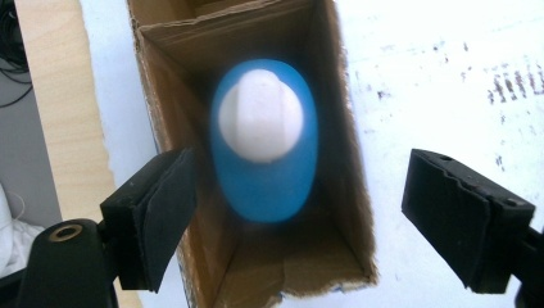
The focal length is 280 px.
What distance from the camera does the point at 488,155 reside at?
0.962 ft

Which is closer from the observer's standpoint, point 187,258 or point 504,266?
point 504,266

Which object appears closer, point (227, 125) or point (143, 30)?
point (227, 125)

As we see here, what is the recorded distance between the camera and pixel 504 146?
293 millimetres

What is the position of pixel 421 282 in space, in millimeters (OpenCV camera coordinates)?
(161, 139, 298)

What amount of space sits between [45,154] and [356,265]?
1199 mm

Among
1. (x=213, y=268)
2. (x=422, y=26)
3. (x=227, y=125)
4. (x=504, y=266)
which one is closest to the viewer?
(x=504, y=266)

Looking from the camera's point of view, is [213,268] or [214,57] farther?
[214,57]

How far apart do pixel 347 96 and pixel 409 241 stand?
0.763 feet

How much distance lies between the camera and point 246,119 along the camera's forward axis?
103 millimetres

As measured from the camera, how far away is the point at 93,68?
1.022ft

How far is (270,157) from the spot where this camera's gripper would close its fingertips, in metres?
0.01

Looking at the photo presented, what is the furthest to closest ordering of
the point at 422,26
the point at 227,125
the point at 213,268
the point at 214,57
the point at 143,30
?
the point at 422,26 → the point at 214,57 → the point at 213,268 → the point at 143,30 → the point at 227,125

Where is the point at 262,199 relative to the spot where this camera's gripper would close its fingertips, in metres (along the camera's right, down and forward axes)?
(-0.014, 0.013, 0.014)

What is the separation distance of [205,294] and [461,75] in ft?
1.05

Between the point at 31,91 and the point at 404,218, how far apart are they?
4.086ft

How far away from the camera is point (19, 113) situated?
98.8 cm

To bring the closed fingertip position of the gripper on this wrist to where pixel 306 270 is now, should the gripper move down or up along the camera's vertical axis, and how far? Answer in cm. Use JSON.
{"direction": "down", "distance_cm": 5.7}

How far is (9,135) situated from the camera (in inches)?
39.06

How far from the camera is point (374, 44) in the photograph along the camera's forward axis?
29.5 cm

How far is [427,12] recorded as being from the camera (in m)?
0.29

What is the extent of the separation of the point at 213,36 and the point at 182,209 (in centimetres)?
10.8

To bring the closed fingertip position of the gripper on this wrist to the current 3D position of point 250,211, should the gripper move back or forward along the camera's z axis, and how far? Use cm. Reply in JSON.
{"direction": "forward", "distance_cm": 1.8}

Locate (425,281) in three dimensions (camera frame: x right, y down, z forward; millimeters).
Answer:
(165, 137, 298)

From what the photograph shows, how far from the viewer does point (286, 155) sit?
0.370 ft

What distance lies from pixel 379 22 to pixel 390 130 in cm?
11.5

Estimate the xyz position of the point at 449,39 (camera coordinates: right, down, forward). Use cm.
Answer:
(18.8, -12.2, 29.3)
